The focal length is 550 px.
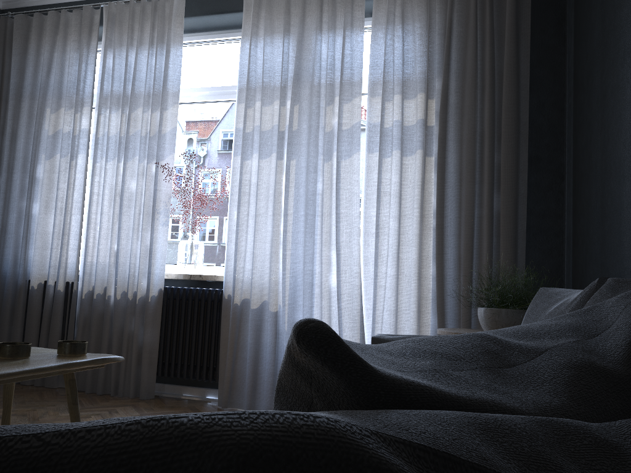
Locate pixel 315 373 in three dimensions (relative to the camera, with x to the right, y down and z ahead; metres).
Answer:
(0.00, 0.09, 0.40)

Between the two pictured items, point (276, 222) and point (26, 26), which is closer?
point (276, 222)

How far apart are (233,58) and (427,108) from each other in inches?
65.4

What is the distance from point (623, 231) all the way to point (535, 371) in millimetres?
1758

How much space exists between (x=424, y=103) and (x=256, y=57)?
3.80 ft

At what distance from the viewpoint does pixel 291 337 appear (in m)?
0.41

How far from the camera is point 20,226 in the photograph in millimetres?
4027

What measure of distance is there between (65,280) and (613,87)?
3515mm

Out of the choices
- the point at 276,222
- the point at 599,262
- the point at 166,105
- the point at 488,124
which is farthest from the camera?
the point at 166,105

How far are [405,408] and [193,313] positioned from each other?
3392 millimetres

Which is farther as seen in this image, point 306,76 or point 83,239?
point 83,239

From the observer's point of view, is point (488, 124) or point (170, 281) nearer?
point (488, 124)

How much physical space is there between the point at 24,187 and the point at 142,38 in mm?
1404

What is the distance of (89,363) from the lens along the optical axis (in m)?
1.33

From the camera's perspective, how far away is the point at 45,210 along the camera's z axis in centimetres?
396

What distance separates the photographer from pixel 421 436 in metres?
0.28

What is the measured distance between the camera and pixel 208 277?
12.1 feet

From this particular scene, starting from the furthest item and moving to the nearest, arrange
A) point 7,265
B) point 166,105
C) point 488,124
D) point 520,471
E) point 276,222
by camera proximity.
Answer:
point 7,265
point 166,105
point 276,222
point 488,124
point 520,471

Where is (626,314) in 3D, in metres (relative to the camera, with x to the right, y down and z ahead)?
(0.34, 0.08, 0.60)

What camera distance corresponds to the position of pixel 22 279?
12.9ft

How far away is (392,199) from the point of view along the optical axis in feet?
10.8

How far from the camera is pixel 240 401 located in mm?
3412

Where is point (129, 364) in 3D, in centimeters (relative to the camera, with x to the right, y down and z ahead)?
(-124, 79, 363)
